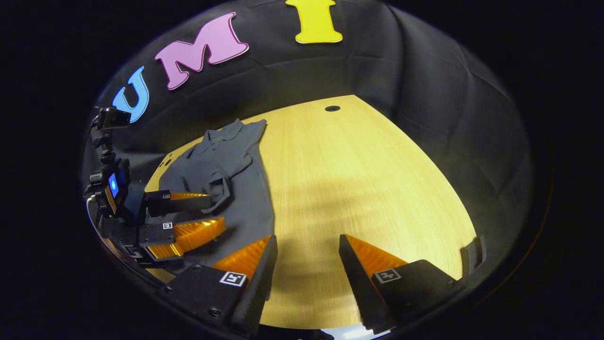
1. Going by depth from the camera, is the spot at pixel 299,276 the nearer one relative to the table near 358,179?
Yes.
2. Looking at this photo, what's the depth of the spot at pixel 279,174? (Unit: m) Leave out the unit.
0.309
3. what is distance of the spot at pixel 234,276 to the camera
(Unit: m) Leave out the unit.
0.061
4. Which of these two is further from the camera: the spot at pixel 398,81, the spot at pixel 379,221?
spot at pixel 398,81
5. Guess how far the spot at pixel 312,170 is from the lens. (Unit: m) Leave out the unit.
0.295
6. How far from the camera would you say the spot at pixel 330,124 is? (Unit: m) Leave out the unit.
0.402
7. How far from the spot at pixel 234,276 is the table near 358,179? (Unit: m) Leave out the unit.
0.242
